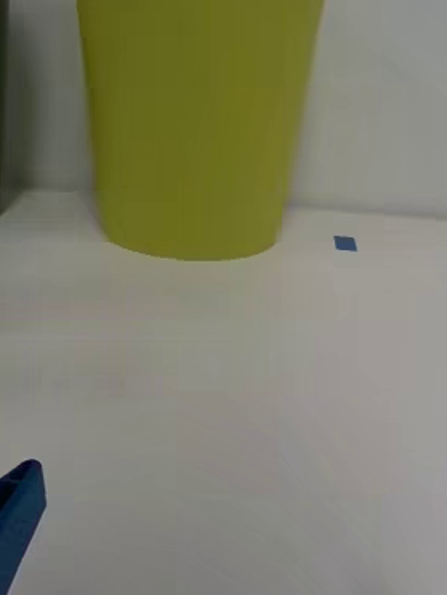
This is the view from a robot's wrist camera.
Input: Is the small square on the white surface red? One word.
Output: Blue
Input: quick q: the spot at (84, 313) farther from cam than the spot at (385, 137)?
Output: No.
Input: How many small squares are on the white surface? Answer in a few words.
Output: Just one
Input: Need depth of the spot at (96, 489) from the camera.
Output: 26.2 cm.
Input: Tell me if the light green bin near (197, 95) is beyond 80 cm from the camera.
Output: No.
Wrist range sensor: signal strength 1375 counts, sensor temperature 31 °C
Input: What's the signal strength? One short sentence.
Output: The signal strength is 1375 counts.
Input: What is the direct line distance between the light green bin near (197, 95) and the spot at (217, 148)?
Output: 4.0 cm.
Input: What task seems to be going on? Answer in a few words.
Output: Possibly picking up the small square
